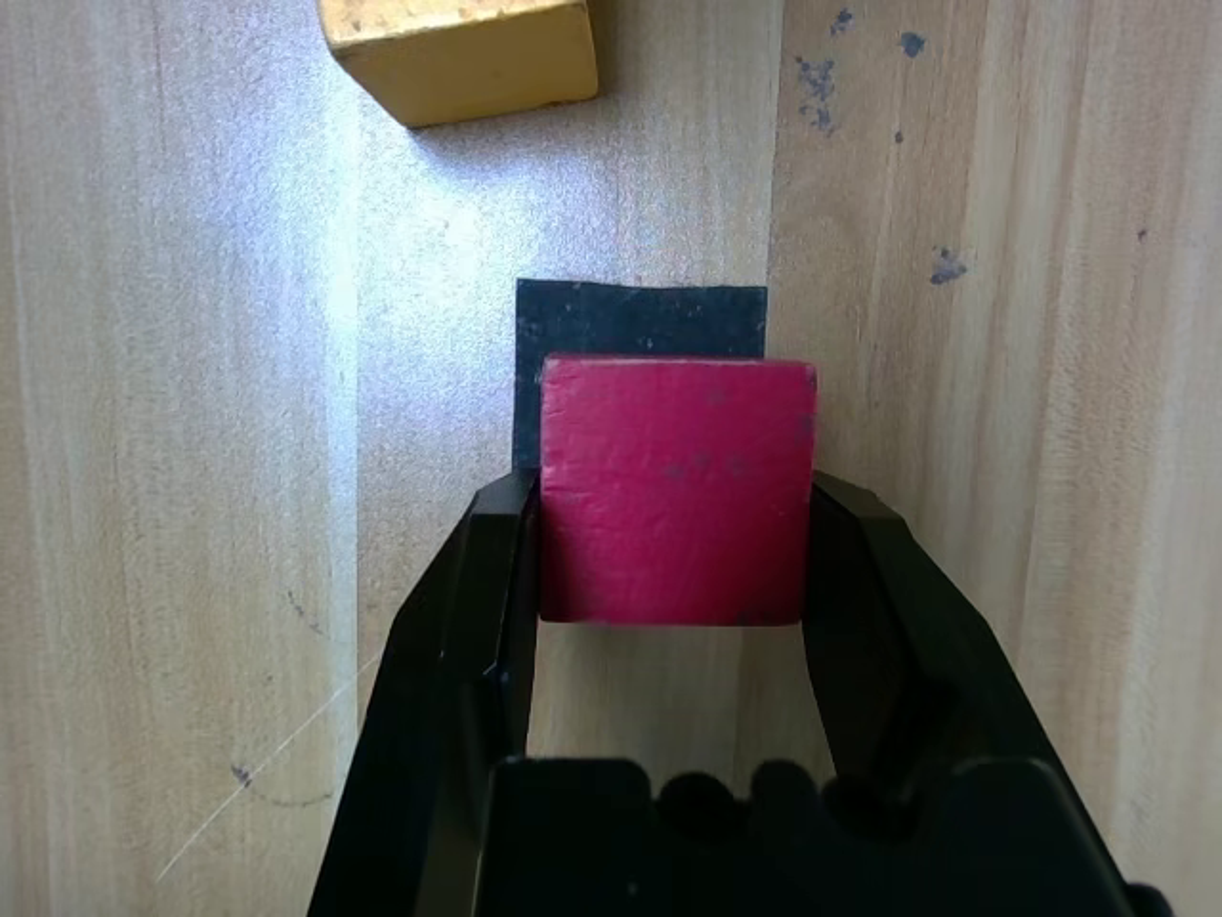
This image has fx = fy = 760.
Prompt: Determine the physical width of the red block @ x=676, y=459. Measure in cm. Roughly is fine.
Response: 4 centimeters

